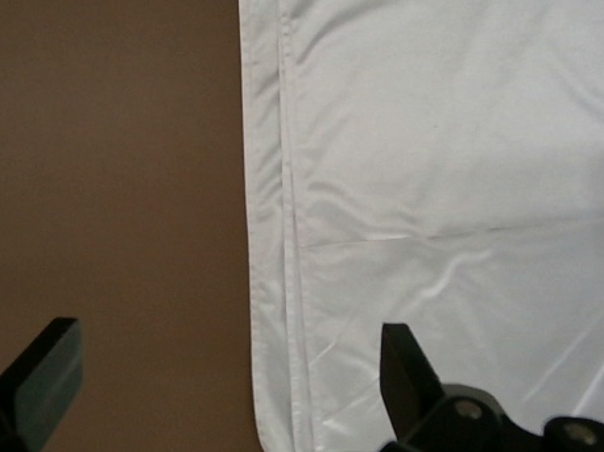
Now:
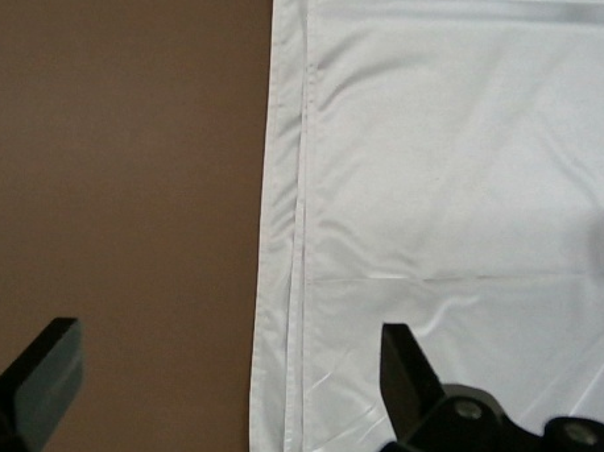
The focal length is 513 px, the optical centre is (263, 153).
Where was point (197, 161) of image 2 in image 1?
[172, 132]
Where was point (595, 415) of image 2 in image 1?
out of view
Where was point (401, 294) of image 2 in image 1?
[405, 254]
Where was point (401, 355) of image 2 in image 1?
on the gripper
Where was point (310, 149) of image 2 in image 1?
[291, 107]
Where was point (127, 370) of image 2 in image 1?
[124, 353]
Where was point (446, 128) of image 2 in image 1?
[441, 69]
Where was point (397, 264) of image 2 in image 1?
[398, 222]
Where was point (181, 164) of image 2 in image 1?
[156, 136]
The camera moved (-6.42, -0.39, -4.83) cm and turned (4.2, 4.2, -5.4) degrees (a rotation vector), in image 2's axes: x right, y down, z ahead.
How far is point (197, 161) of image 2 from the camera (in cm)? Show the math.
Match in image 1: (172, 132)
Lens distortion: small
With the camera's turn undone = (172, 132) rotated by (-4.2, -4.2, 5.4) degrees = (133, 159)
Disparity in x = 133 - 197 = -64 px
Pixels from centre = 133 - 263 = -130 px
Depth = (focal length × move right - pixels from centre × move ahead) / disparity = (513 × (-6.42) - (-130) × (-4.83)) / (-64) = (-3293.46 - 627.9) / (-64) = -3921.36 / (-64) = 61.3 cm
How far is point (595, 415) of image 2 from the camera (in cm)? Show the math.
Match in image 1: out of view, so can't triangulate
Depth ≈ 61.5 cm
